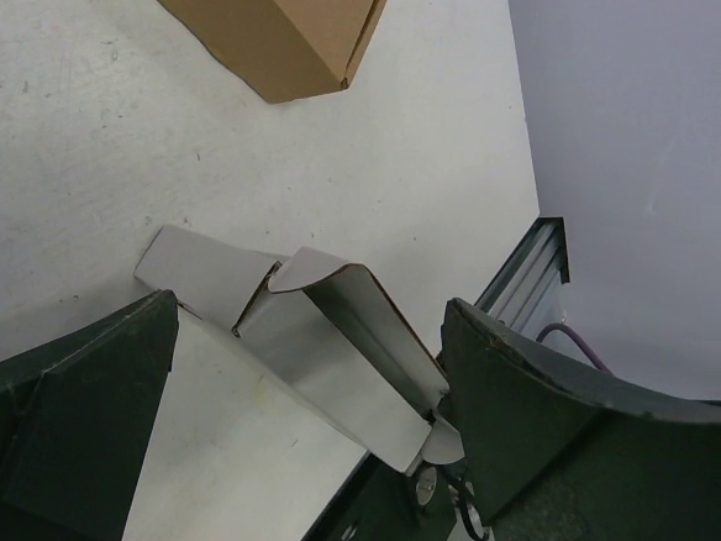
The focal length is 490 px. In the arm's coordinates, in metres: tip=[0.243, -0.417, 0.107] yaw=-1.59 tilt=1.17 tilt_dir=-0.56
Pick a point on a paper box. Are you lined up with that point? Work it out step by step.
Paper box: pixel (308, 315)
Going straight down, the gripper lands at: (292, 304)
Offset right in the image ≈ 0.007 m
Offset up in the image ≈ -0.004 m
Image right, in the arm's axes = (cos(yaw), sin(yaw)) = (cos(-1.59), sin(-1.59)) = (-0.019, -1.000)
Image up, in the arm's axes = (-sin(yaw), cos(yaw)) = (1.000, -0.019)
Move = offset right · image right + offset up · image up = 0.007 · (-0.019, -1.000) + (-0.004) · (1.000, -0.019) = (-0.004, -0.007) m
Goal = tip + move = (0.243, -0.417) + (-0.004, -0.007) = (0.239, -0.424) m
Distance to move = √((-0.004)² + (-0.007)²) = 0.008 m
Lined up (within 0.02 m)? 0.008 < 0.02, so yes
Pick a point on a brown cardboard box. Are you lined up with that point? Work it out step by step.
Brown cardboard box: pixel (289, 16)
Going straight down, the gripper lands at: (292, 304)
Offset right in the image ≈ 0.022 m
Offset up in the image ≈ 0.109 m
Image right, in the arm's axes = (cos(yaw), sin(yaw)) = (cos(-1.59), sin(-1.59)) = (-0.019, -1.000)
Image up, in the arm's axes = (-sin(yaw), cos(yaw)) = (1.000, -0.019)
Move = offset right · image right + offset up · image up = 0.022 · (-0.019, -1.000) + 0.109 · (1.000, -0.019) = (0.109, -0.024) m
Goal = tip + move = (0.243, -0.417) + (0.109, -0.024) = (0.352, -0.441) m
Distance to move = √(0.109² + (-0.024)²) = 0.112 m
Lined up (within 0.02 m)? 0.112 ≥ 0.02, so no
